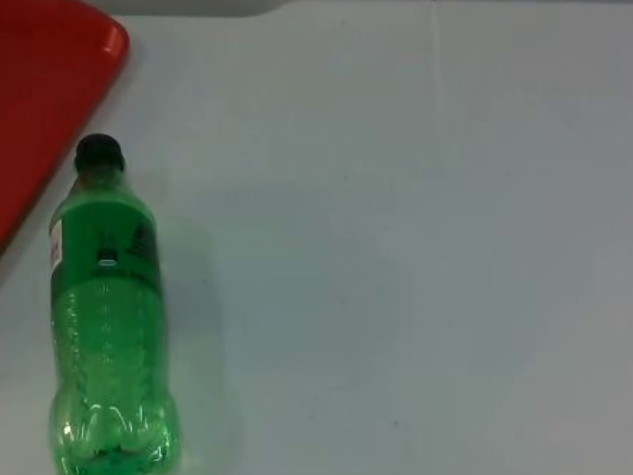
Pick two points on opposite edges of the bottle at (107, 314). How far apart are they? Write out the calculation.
Physical span ≈ 5.7 cm
Opposite edges: (52, 314), (164, 314)
Span in pixels = 164 − 52 = 112 px
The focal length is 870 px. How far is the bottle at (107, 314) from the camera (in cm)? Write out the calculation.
Depth = focal length × physical span ÷ span in pixels = 870 × 5.7 ÷ 112 = 44.3 cm
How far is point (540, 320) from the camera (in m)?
0.502
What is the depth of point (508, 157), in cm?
59.5
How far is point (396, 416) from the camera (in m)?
0.462
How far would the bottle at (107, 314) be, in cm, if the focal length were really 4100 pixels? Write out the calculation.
Depth = focal length × physical span ÷ span in pixels = 4100 × 5.7 ÷ 112 = 208.7 cm
